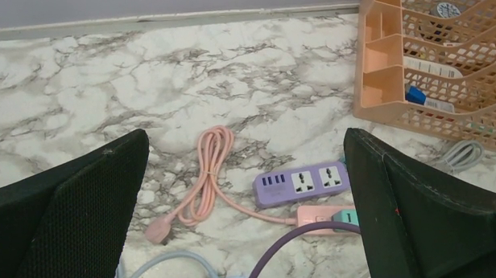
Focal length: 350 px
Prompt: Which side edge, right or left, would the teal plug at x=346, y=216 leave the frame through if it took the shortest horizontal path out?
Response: Right

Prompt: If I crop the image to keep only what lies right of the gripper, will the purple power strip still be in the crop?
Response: Yes

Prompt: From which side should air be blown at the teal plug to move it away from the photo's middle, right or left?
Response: Left

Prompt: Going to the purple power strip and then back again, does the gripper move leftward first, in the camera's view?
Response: No

